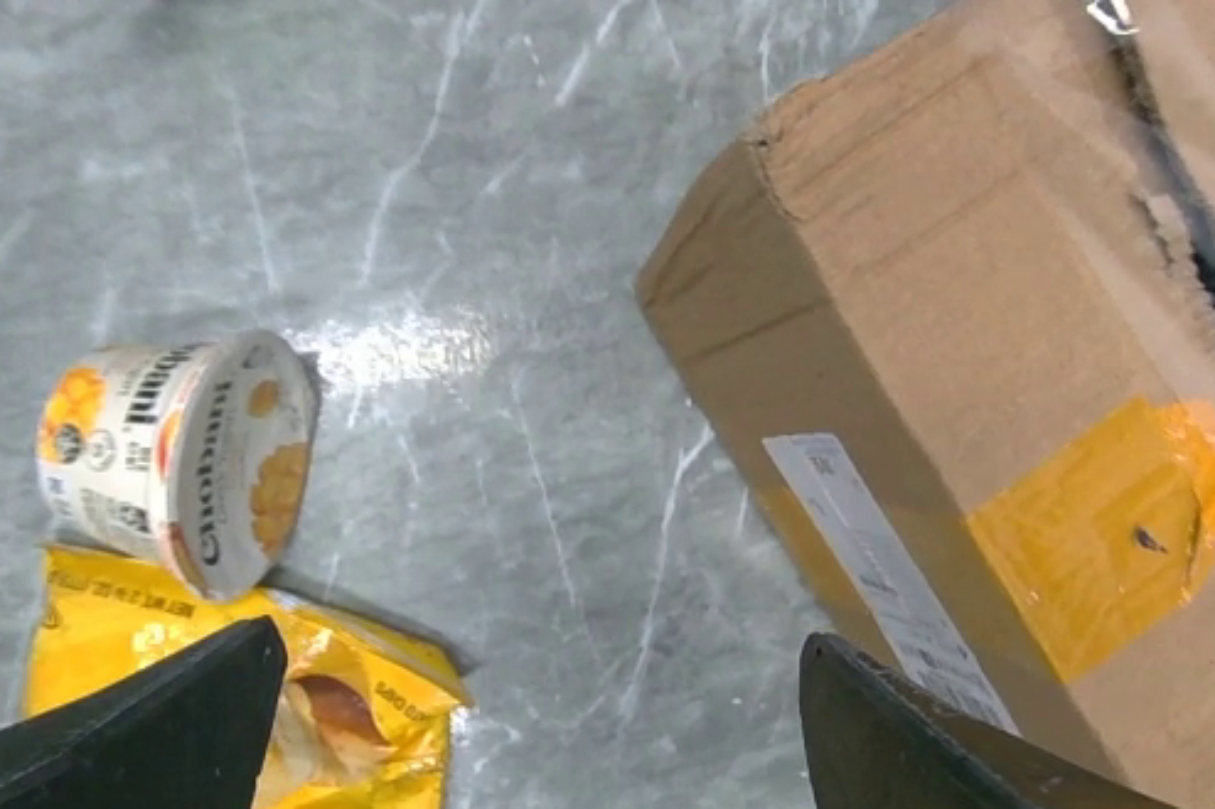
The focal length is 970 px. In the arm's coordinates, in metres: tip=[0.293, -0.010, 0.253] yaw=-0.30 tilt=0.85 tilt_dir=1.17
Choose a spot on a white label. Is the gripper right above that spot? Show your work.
White label: at (874, 576)
Spot straight below the gripper: (498, 551)
Offset right in the picture ~ 0.114 m
Offset up in the picture ~ -0.001 m
Picture right, in the arm's axes = (cos(yaw), sin(yaw)) = (cos(-0.30), sin(-0.30)) = (0.955, -0.296)
Picture up, in the arm's axes = (-sin(yaw), cos(yaw)) = (0.296, 0.955)
Move = offset right * picture right + offset up * picture up = 0.114 * (0.955, -0.296) + (-0.001) * (0.296, 0.955) = (0.109, -0.035) m
Goal = tip + move = (0.293, -0.010) + (0.109, -0.035) = (0.402, -0.045) m
Length of the move = sqrt(0.109**2 + (-0.035)**2) = 0.114 m
Lined up (within 0.02 m)? 0.114 >= 0.02, so no
